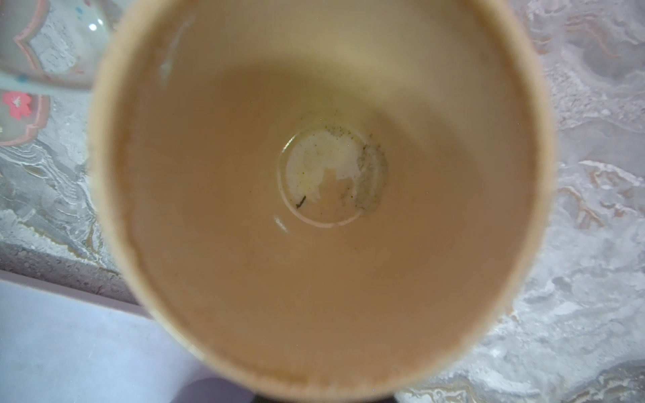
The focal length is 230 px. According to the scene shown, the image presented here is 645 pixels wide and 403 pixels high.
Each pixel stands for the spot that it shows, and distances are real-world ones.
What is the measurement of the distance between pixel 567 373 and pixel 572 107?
174 mm

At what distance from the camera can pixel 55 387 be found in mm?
165

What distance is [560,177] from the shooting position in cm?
14.4

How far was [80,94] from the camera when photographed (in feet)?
0.457

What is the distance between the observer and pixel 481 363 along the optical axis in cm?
16.2

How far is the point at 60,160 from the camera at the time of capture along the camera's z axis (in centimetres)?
14.5

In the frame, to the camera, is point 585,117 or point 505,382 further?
point 505,382

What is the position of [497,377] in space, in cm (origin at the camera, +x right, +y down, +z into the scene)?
(12.5, 12.3, 16.4)

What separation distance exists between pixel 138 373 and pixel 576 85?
0.339 metres

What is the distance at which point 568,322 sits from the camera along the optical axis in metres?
0.158

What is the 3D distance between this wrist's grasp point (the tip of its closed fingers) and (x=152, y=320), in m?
0.138

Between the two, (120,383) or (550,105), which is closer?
(550,105)

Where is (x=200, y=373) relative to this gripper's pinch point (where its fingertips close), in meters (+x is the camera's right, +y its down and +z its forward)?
(-0.088, 0.068, 0.067)

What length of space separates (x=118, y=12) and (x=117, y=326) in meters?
0.188

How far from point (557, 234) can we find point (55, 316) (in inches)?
13.53

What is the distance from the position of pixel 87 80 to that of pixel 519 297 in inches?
12.13

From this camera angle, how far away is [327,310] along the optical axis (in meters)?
0.069

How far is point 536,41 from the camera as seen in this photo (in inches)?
5.24

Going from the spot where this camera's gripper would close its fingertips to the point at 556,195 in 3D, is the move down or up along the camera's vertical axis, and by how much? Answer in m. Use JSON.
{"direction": "up", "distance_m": 0.051}

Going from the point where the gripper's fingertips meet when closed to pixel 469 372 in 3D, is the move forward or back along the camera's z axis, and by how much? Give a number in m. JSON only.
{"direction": "forward", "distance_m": 0.069}

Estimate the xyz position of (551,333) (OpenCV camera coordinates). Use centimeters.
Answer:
(15.9, 9.0, 15.9)

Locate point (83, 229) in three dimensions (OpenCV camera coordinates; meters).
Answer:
(-0.161, 0.021, 0.151)

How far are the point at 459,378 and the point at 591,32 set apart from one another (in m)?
0.224

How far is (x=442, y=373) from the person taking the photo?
0.536 feet

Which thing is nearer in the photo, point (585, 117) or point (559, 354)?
point (585, 117)
